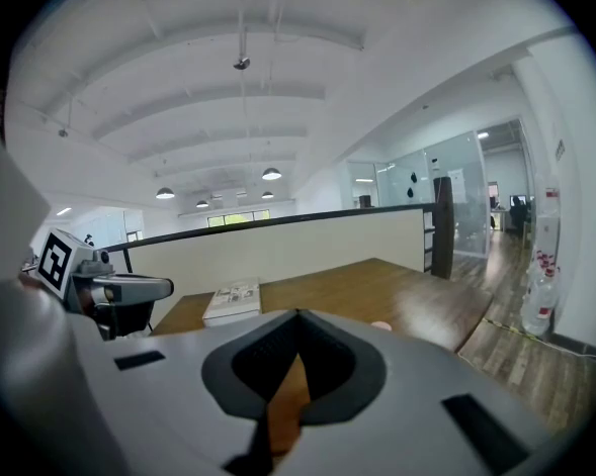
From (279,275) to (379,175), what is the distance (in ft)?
14.142

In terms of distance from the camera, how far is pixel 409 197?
3304 millimetres

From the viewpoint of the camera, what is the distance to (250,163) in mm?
4478

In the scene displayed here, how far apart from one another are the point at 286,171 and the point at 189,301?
18.074 ft

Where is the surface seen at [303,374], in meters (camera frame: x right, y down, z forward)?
(0.008, 0.250, 0.225)

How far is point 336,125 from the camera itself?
8.574 feet

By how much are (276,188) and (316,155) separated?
2472 mm

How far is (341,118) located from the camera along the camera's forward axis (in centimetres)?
240.0

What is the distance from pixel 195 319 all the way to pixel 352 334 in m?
0.540

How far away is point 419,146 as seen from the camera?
254.1 cm

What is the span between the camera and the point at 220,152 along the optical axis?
371.4 centimetres

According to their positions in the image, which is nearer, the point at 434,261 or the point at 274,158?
the point at 434,261

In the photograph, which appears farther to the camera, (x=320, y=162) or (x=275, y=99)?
(x=320, y=162)

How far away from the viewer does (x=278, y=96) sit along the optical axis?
2446 millimetres

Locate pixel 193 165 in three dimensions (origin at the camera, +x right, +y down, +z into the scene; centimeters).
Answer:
(-316.3, -218.7, 384.8)

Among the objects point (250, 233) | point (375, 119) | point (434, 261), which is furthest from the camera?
point (375, 119)

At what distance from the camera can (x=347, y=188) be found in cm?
347.9
